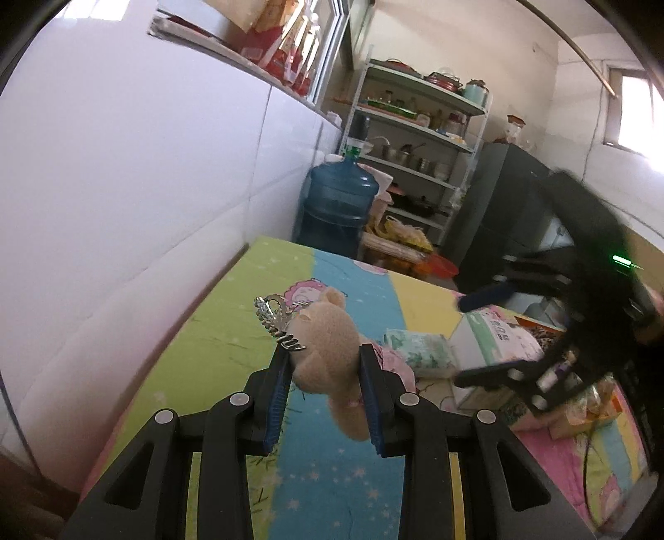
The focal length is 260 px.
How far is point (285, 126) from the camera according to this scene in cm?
42.5

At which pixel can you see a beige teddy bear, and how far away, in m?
[327,353], 0.105 m

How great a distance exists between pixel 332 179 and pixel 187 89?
0.76m

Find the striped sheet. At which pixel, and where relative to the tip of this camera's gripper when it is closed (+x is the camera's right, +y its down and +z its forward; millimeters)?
(216, 344), offset (-104, 22, 91)

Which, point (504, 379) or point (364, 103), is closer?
point (504, 379)

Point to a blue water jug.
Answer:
[338, 204]

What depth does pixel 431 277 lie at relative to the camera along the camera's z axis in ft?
3.77

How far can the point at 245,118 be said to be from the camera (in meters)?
0.26

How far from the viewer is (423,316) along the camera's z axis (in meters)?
0.34

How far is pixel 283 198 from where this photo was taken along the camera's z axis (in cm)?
61.3

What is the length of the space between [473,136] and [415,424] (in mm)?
2318

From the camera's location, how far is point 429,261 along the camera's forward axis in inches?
48.18

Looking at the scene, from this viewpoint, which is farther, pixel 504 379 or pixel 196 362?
pixel 196 362

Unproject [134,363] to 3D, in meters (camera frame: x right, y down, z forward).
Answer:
(-0.168, 0.069, 0.169)

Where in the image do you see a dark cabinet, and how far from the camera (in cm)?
(506, 199), 150.8 cm

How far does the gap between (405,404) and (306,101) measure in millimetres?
628

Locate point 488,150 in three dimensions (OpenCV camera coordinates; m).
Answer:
(1.344, -1.115, 1.621)

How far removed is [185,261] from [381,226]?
1292mm

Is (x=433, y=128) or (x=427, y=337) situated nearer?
(x=427, y=337)

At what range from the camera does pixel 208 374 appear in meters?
0.19

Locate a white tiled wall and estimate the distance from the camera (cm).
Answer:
(124, 187), 12.1 cm

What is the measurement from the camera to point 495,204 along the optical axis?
1.55 meters
